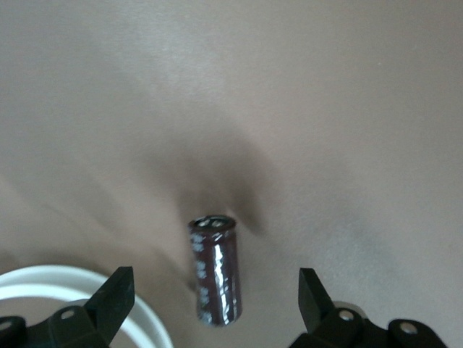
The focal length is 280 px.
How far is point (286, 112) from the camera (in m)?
0.17
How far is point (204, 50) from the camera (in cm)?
16.6
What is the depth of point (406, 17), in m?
0.17
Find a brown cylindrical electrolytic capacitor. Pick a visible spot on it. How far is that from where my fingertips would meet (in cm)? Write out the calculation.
Where the fingertips would meet: pixel (216, 283), depth ≈ 16.4 cm
Brown cylindrical electrolytic capacitor: pixel (213, 235), depth ≈ 15.8 cm
Ahead = object depth − fingertip depth = 15.8 − 16.4 = -0.6 cm
Right of the fingertips ≈ -0.1 cm
Down from the fingertips ≈ -3.0 cm
Straight-line distance = √(ahead² + right² + down²) = √((-0.6)² + (-0.1)² + (-3.0)²) = 3.1 cm
